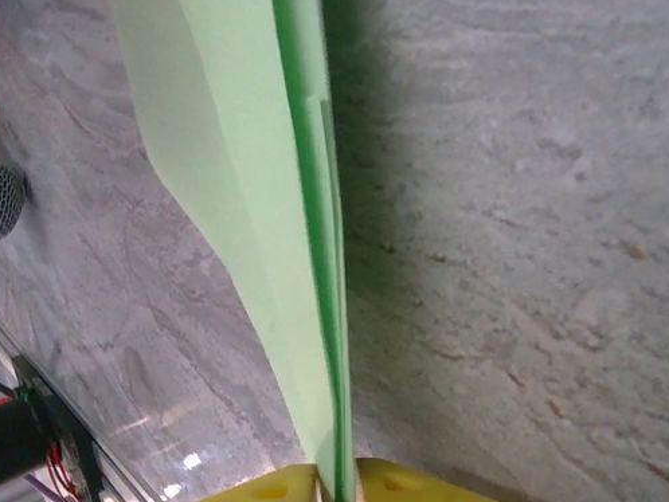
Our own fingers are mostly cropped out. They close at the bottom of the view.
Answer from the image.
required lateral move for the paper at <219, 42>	left
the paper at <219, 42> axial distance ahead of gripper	0.05 meters
